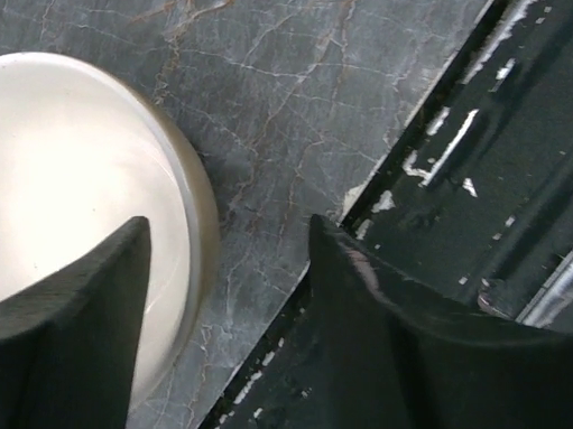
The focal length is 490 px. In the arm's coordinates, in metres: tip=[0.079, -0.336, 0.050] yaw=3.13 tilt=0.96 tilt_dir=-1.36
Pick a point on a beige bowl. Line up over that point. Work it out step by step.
Beige bowl: at (39, 152)
Where the gripper would land: (227, 229)
Error right in the image ≈ -0.074 m
Error up in the image ≈ 0.026 m
Image right, in the arm's axes = (cos(yaw), sin(yaw)) = (cos(3.13), sin(3.13)) = (-1.000, 0.012)
Image up, in the arm's axes = (-sin(yaw), cos(yaw)) = (-0.012, -1.000)
Move = error right × image right + error up × image up = -0.074 × (-1.000, 0.012) + 0.026 × (-0.012, -1.000) = (0.074, -0.027) m
Goal = tip + move = (0.079, -0.336) + (0.074, -0.027) = (0.153, -0.363) m
Length of the move = √(0.074² + (-0.027)²) = 0.079 m
Lined up before moving (within 0.02 m)? 0.079 ≥ 0.02, so no
